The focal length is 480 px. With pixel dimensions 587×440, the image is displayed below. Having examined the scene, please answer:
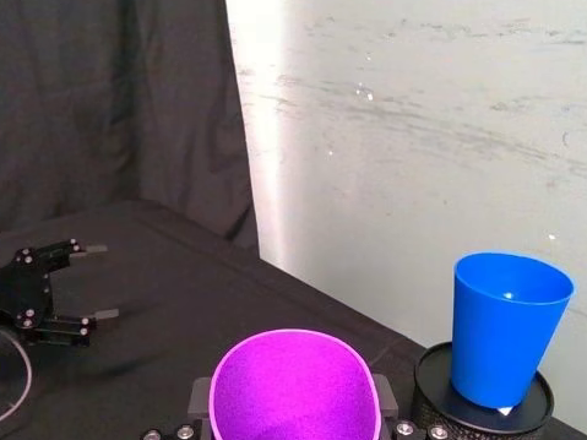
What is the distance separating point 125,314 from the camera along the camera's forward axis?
0.550 m

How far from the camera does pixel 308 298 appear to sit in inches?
23.16

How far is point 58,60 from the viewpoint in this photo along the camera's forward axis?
75.3cm

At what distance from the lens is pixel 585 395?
26.69 inches

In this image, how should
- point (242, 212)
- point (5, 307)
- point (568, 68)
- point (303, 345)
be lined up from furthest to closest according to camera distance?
point (242, 212), point (568, 68), point (5, 307), point (303, 345)

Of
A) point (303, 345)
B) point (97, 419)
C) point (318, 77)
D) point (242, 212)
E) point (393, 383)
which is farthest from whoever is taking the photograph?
point (242, 212)

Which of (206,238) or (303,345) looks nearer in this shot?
(303,345)

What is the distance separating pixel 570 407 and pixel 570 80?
0.447 metres

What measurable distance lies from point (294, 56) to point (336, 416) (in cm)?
85.0

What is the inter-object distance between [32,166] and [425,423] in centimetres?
73.5

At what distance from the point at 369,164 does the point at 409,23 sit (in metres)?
0.234

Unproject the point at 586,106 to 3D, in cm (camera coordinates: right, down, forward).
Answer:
(33.6, -13.1, 58.6)

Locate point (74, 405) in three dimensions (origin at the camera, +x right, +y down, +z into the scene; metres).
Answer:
(-0.200, 0.169, 0.417)

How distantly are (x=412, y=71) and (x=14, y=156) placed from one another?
25.32 inches

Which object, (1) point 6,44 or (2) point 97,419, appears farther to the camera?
(1) point 6,44

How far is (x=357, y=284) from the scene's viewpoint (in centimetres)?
96.8

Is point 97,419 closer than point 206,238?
Yes

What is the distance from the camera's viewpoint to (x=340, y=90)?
865 mm

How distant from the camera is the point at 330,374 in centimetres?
16.4

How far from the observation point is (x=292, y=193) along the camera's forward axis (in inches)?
41.24

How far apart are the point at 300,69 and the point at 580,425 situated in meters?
0.730

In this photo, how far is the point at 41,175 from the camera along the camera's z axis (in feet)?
2.599

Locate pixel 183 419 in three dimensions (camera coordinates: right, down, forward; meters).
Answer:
(-0.096, 0.174, 0.407)
